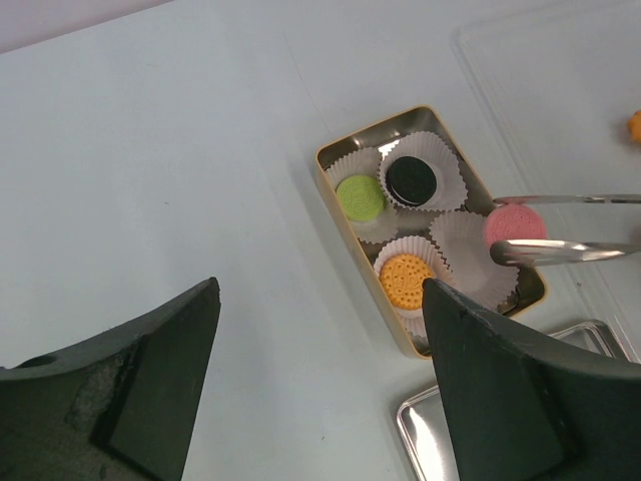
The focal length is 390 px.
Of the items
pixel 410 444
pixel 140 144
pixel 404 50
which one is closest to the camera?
pixel 410 444

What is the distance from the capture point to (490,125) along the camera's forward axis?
0.387 meters

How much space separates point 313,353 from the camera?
0.328m

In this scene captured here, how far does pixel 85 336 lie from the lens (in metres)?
0.334

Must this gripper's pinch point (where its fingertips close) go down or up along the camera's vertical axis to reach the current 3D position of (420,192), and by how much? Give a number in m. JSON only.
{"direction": "up", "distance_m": 0.063}

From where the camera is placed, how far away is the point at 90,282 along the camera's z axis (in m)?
0.347

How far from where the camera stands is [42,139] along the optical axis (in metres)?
0.389

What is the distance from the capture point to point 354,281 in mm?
344

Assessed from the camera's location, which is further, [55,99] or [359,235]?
[55,99]

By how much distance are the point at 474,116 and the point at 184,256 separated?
1.021 ft

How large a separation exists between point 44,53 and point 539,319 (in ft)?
1.842

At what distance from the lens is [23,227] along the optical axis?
0.362m

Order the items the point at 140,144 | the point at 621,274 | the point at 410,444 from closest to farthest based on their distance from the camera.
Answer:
1. the point at 410,444
2. the point at 621,274
3. the point at 140,144

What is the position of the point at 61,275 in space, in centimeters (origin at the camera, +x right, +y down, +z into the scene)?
(-23.6, 2.8, 34.9)

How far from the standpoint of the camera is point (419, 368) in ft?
1.060

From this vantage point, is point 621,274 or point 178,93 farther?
point 178,93

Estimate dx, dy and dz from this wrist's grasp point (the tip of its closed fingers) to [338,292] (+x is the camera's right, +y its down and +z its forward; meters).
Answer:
(0.014, 0.025, 0.192)

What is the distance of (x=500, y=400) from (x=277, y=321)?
0.868 feet

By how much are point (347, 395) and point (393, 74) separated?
1.037ft

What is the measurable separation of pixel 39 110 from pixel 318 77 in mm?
290

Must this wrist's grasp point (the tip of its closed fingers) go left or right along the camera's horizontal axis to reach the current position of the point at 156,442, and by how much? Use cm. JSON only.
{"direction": "left", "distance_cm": 3.9}

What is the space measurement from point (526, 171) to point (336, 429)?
0.291m

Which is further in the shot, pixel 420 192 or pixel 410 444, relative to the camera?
pixel 420 192

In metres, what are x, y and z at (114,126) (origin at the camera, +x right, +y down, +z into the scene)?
(-0.211, -0.118, 0.392)

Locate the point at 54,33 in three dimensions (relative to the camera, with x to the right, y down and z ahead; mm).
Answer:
(-300, -234, 432)

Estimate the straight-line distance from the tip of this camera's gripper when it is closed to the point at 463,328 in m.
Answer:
0.059

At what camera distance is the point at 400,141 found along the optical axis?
14.02 inches
